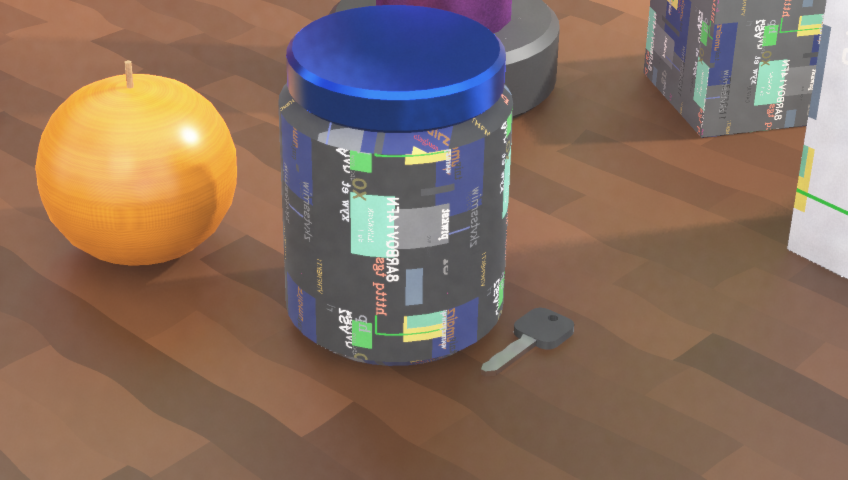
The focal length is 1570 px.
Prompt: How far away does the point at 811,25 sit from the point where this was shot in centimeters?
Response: 69.3 cm.

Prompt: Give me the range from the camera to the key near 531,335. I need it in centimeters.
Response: 56.9 cm.

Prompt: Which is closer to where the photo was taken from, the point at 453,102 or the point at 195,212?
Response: The point at 453,102.

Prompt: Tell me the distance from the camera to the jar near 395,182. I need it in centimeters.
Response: 51.2 cm.

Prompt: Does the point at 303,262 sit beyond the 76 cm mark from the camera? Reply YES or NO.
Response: NO.

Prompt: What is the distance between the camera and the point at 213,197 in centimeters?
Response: 58.7 cm.

